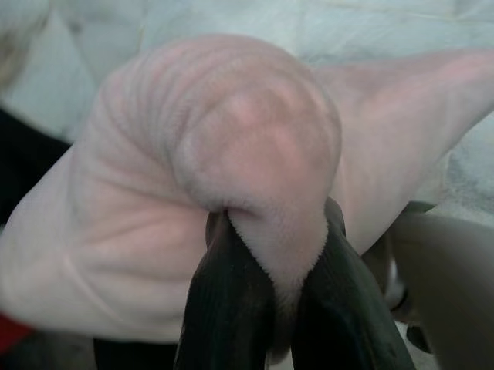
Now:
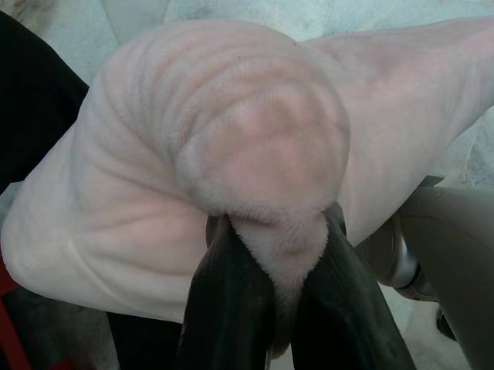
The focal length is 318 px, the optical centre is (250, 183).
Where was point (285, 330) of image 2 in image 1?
on the gripper
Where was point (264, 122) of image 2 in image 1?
moved
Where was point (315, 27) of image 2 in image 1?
[287, 52]
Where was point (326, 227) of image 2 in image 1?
on the gripper
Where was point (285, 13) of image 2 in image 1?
[257, 41]
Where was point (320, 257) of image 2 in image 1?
on the gripper
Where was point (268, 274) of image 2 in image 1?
on the gripper
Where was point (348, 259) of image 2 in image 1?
on the gripper
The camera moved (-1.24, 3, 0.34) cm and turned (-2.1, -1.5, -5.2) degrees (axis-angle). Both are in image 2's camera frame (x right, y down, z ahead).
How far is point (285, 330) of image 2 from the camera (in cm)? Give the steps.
In image 1: it moves with the camera, so can't triangulate
Estimated depth: about 6.2 cm
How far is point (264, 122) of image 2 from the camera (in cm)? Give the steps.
In image 1: it moved, so can't triangulate
Estimated depth: about 6.1 cm
